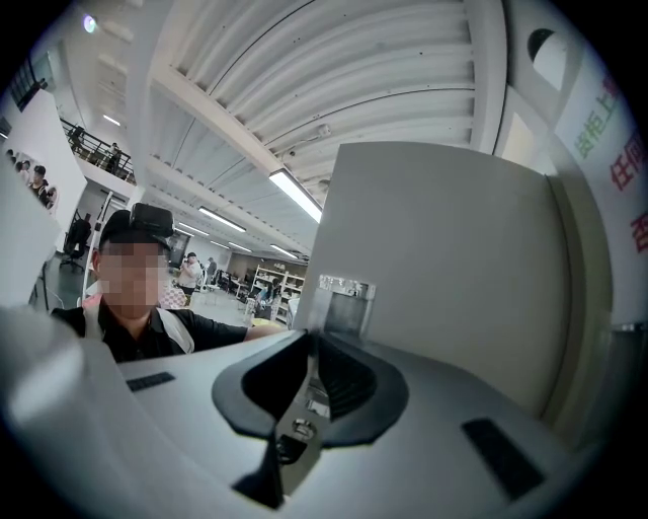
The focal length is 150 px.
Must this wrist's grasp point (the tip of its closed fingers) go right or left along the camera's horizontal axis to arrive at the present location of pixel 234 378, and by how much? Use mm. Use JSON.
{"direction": "left", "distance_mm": 26}

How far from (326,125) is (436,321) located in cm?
148.7

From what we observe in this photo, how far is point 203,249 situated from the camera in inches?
191.45

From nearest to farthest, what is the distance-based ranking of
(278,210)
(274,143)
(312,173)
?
(274,143), (312,173), (278,210)

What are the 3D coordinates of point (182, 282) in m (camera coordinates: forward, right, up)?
(2.784, -3.018, -0.519)

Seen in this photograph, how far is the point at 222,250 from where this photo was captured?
5.461m

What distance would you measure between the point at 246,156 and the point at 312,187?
0.914 metres

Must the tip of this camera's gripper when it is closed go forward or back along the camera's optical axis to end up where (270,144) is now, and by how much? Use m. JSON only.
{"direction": "forward", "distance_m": 1.252}

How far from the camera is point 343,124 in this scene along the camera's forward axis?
990mm

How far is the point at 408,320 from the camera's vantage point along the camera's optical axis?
92mm

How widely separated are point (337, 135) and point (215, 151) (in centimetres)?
159.4

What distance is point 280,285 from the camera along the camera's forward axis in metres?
5.070

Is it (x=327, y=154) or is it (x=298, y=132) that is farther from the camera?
(x=327, y=154)

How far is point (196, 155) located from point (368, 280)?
9.099 feet

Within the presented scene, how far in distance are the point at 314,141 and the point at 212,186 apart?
7.511ft

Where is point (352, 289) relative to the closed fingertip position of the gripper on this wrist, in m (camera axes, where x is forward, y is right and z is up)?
(0.004, 0.033, 0.031)

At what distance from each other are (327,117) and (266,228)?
3.223m

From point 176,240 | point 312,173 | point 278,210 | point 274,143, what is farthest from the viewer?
point 176,240

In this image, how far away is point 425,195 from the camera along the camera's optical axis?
0.339 feet

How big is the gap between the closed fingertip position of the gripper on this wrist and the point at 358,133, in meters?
1.472

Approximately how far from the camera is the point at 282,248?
478.1 cm

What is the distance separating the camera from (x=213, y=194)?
8.828 ft

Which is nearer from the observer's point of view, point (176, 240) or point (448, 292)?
point (448, 292)

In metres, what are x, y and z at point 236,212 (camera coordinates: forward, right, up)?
(3.128, -1.805, 1.046)

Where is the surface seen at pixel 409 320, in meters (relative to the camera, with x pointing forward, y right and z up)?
(0.092, 0.063, -0.042)

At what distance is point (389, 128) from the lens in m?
0.907

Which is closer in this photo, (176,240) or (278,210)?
(278,210)
